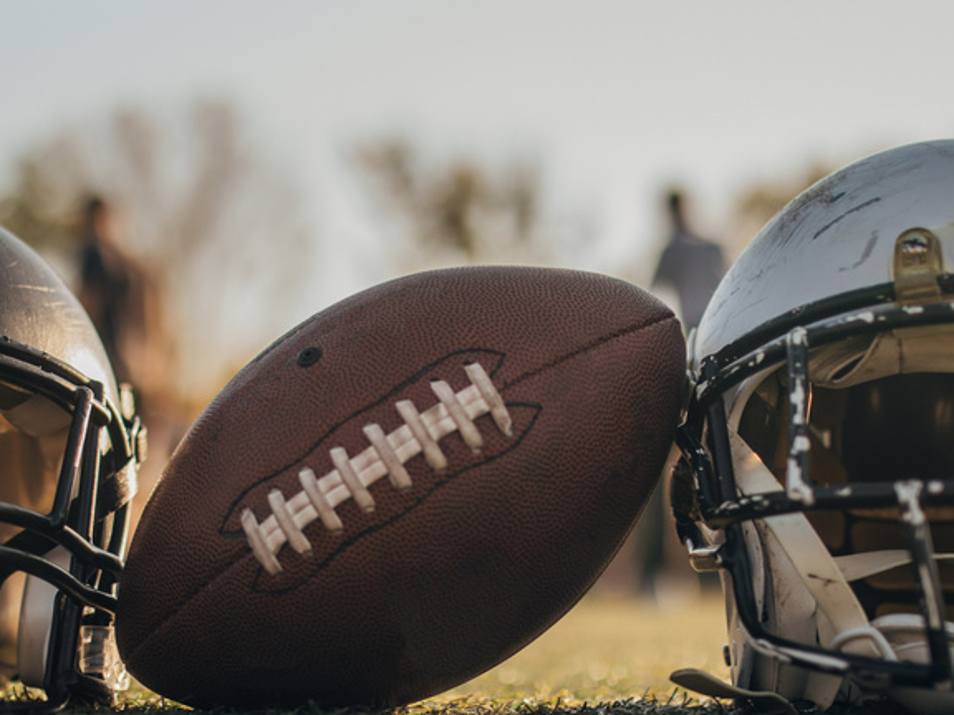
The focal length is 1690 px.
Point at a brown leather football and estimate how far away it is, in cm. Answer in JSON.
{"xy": [403, 492], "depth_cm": 69.1}
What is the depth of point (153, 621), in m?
0.731
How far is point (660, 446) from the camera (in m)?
0.730
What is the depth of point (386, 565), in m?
0.691
